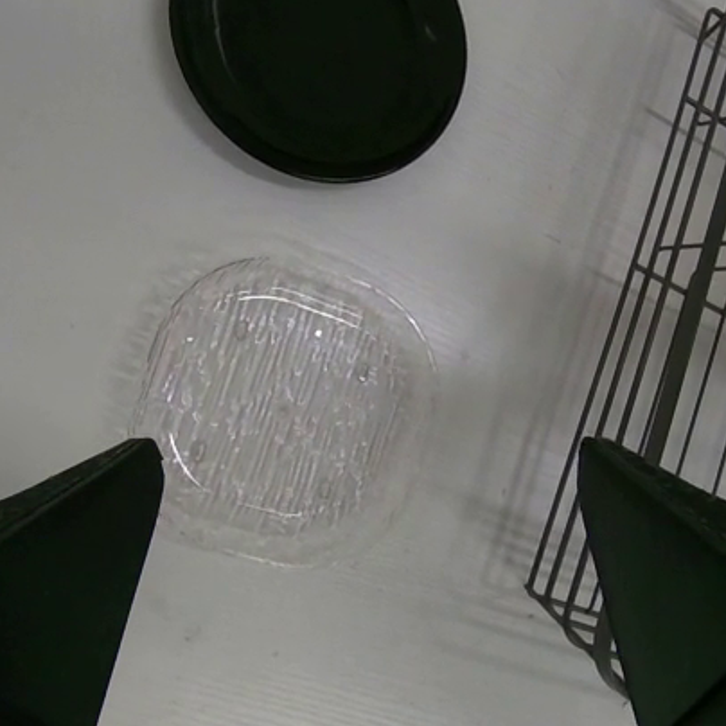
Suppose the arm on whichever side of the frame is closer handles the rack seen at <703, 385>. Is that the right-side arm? yes
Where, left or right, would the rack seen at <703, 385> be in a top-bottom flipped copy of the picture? right
